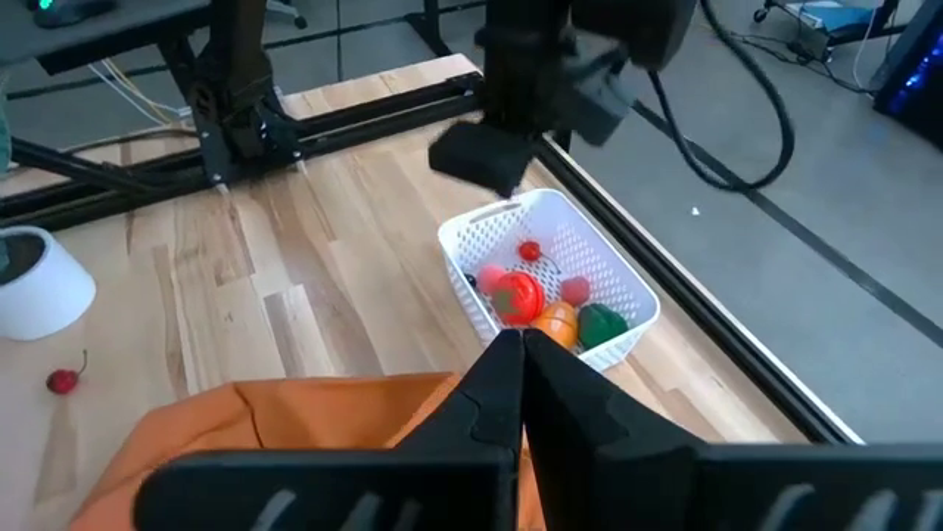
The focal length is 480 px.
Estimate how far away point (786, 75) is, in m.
2.60
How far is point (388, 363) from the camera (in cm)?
48.0
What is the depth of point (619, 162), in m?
2.07
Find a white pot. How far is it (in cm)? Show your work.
Location: (47, 295)
Endpoints: (47, 232), (47, 334)
Span in the image = 334 − 232 = 102 px
True span ≈ 10.4 cm
Distance = focal length × true span / span in the image = 480 × 10.4 / 102 = 48.9 cm
